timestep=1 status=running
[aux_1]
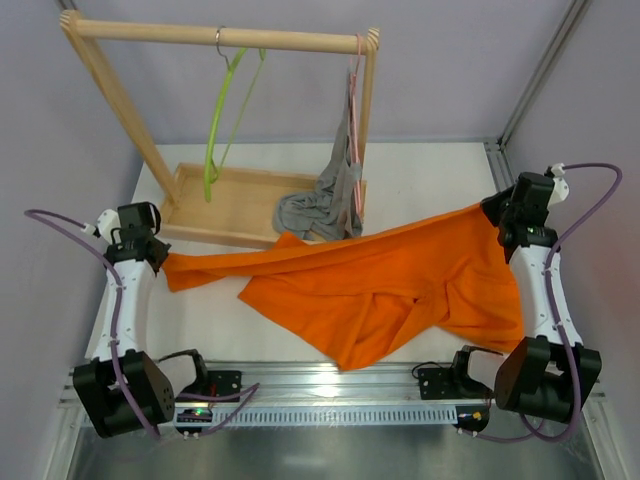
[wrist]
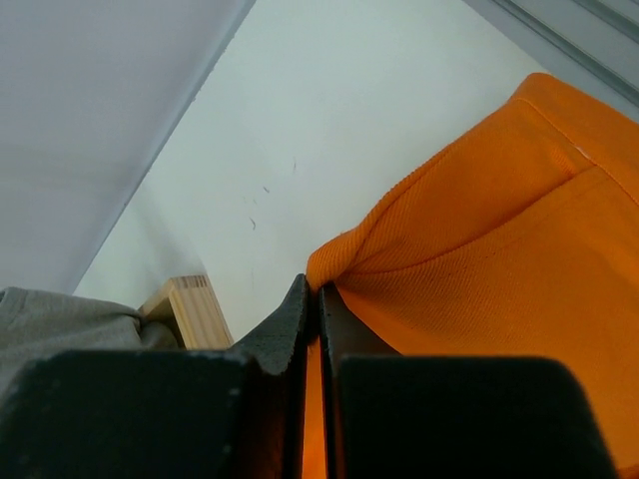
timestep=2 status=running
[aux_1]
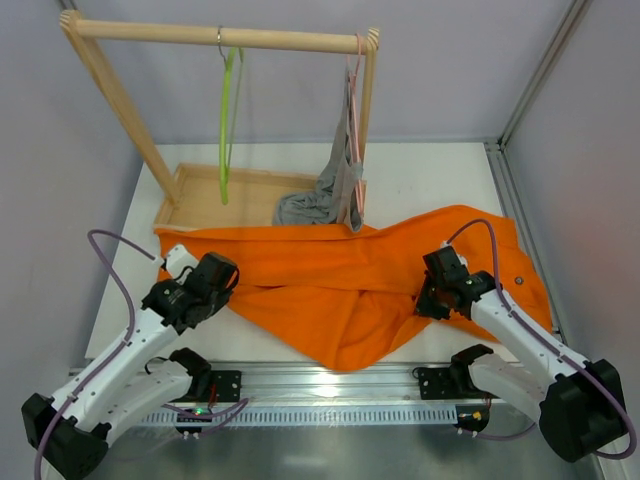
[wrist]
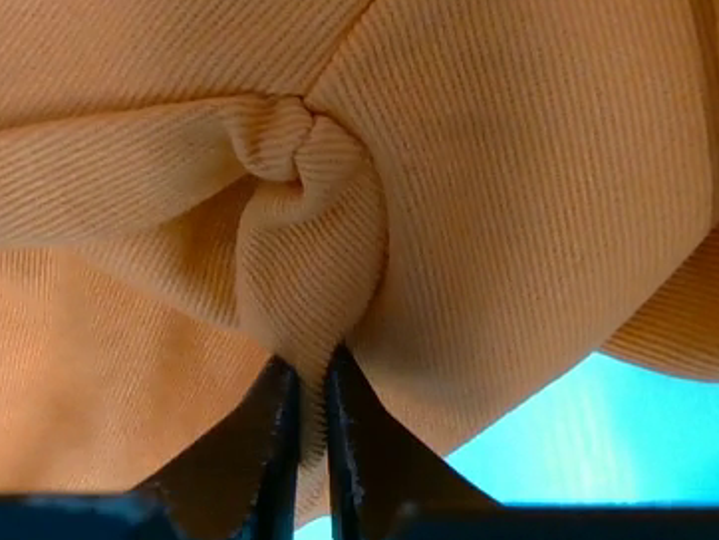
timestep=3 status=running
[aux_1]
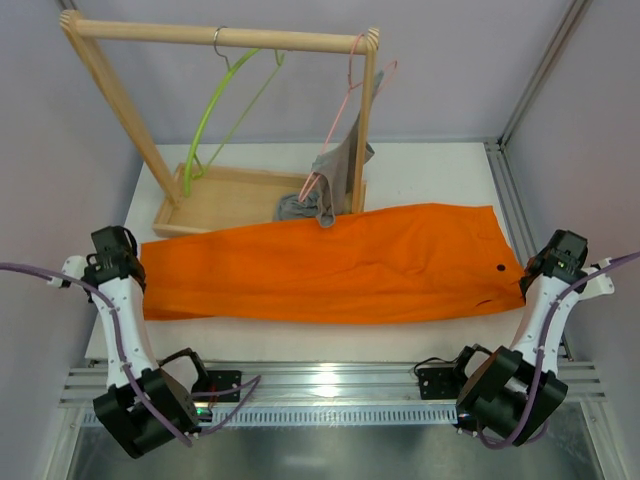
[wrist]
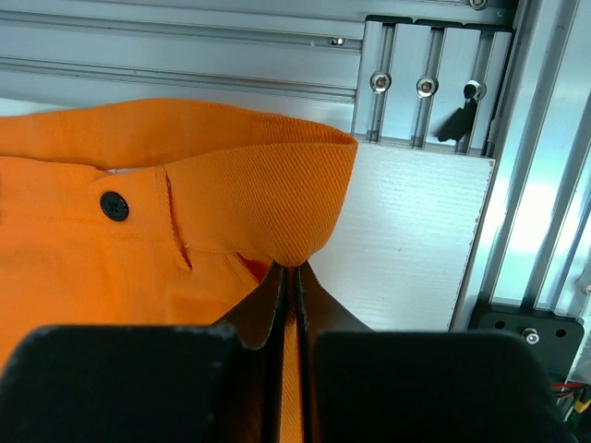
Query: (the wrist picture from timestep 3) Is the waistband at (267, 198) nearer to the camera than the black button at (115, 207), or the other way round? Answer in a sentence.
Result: The waistband is closest.
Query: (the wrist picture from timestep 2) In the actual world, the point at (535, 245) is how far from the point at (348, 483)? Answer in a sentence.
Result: My estimate is 54 millimeters.
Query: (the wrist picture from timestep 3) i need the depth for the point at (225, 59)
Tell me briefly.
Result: About 239 millimeters.
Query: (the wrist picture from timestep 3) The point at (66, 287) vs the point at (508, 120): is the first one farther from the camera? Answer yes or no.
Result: yes
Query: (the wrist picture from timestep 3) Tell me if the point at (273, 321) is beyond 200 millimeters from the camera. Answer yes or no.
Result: no
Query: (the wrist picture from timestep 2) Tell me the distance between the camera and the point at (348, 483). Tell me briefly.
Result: Estimated at 83 millimeters.
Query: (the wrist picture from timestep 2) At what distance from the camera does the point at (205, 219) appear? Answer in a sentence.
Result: The depth is 133 millimeters.
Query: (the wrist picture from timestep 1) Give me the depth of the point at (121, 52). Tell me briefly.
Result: 436 millimeters from the camera.
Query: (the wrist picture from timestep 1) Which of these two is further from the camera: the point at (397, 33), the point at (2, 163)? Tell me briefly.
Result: the point at (2, 163)
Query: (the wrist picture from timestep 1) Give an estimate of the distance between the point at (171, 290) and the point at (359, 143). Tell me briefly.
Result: Roughly 264 millimeters in a straight line.
